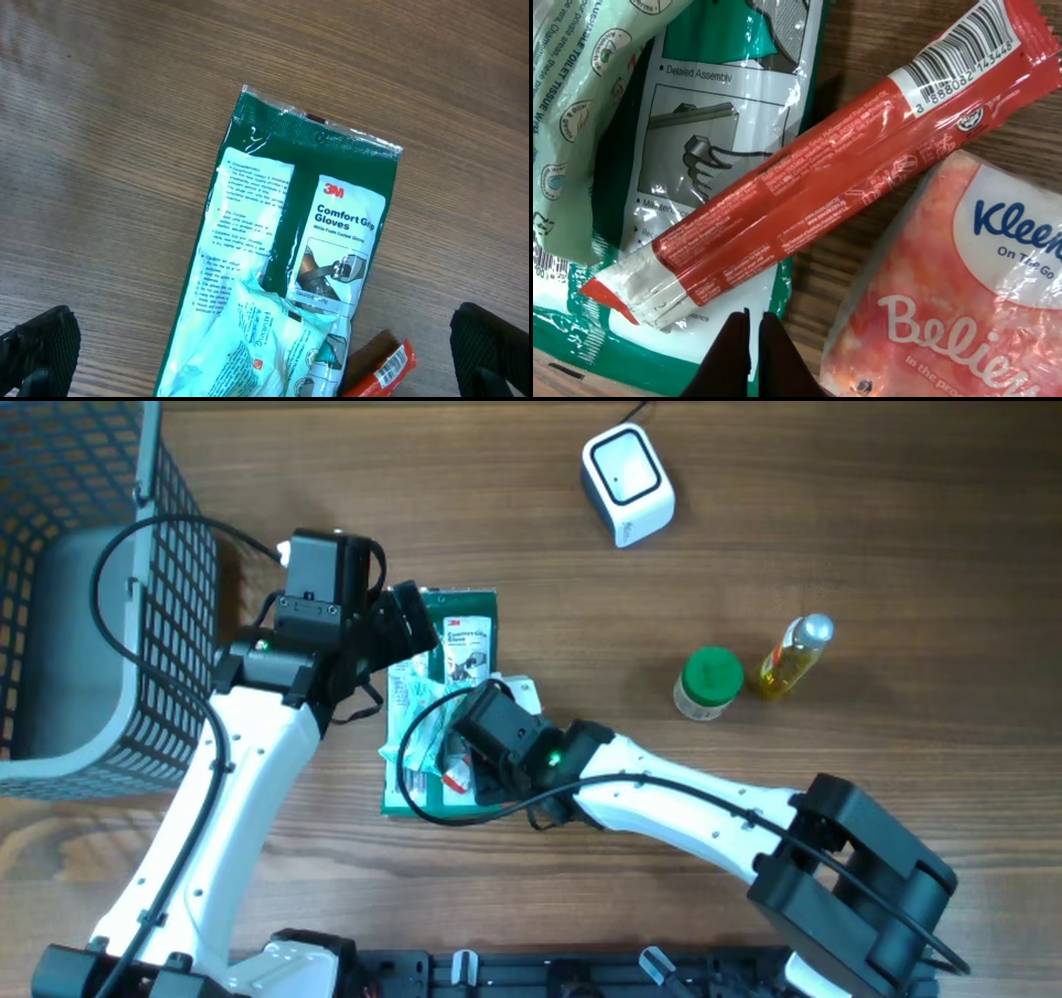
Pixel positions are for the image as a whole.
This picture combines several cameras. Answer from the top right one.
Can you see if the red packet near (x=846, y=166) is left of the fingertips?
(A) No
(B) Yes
(A)
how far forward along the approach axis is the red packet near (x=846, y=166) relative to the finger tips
2.1 centimetres.
